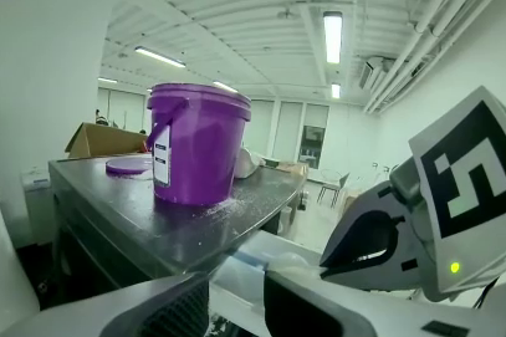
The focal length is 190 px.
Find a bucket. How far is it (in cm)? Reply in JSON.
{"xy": [194, 139], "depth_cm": 24.1}
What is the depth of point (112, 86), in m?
4.460
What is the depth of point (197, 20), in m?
2.336
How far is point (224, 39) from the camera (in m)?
2.904
